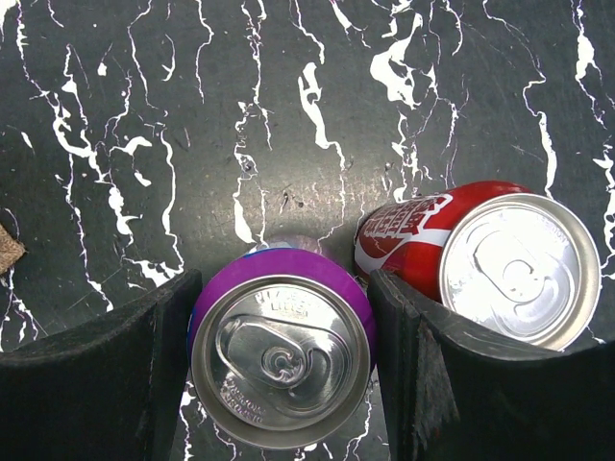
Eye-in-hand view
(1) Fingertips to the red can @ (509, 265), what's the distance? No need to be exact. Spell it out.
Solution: eight centimetres
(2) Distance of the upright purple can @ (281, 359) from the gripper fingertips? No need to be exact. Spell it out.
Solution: four centimetres
